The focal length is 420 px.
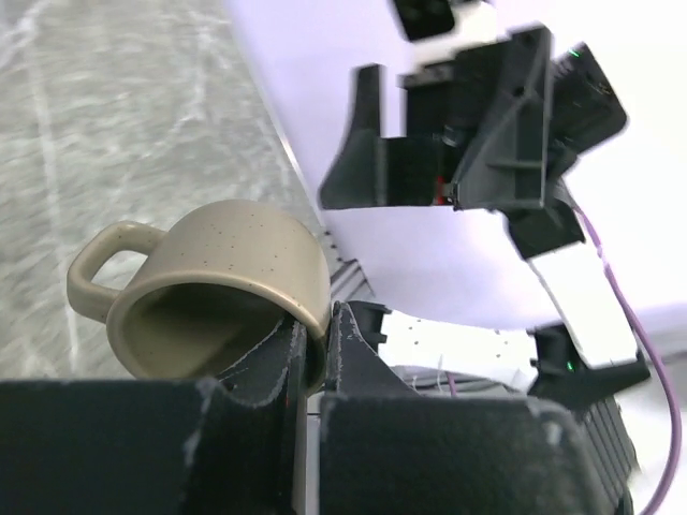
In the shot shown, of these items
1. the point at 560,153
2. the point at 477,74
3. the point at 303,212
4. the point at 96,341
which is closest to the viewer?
the point at 477,74

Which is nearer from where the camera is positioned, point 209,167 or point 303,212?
point 209,167

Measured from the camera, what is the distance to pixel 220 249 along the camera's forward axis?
4.55 inches

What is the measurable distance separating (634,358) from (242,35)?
81.0 centimetres

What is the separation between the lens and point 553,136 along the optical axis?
316 millimetres

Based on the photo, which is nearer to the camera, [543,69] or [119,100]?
[543,69]

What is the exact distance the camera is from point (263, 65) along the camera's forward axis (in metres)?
0.806

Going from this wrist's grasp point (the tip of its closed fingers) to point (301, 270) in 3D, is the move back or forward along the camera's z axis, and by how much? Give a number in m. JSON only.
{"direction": "back", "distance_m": 0.026}

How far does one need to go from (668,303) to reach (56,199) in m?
0.905

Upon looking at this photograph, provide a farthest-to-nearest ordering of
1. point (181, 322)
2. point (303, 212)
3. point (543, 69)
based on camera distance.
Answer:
1. point (303, 212)
2. point (543, 69)
3. point (181, 322)

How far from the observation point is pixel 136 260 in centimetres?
45.7

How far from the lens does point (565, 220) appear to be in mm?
353

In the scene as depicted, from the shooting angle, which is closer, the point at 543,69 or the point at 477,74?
the point at 543,69

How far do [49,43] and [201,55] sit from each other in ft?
0.796

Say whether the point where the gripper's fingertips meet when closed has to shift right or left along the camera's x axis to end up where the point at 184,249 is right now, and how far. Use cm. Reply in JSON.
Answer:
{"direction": "left", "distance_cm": 3.8}

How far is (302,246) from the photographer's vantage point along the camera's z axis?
135mm

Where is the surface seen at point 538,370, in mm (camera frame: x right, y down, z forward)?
(232, 131, 493)

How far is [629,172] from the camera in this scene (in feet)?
2.147

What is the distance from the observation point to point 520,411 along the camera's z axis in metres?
0.033

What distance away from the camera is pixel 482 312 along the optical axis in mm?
824

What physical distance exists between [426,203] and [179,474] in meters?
0.277

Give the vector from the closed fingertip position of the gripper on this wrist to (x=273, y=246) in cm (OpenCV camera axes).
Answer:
(-1.4, -2.2, -2.6)

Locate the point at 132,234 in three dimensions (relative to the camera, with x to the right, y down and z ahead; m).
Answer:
(-0.071, -0.009, 0.142)

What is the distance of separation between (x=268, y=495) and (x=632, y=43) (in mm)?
760

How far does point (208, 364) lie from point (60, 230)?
0.334 metres

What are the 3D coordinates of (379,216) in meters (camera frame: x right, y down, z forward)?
(0.073, -0.087, 0.828)

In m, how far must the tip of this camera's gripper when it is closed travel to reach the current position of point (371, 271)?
0.736
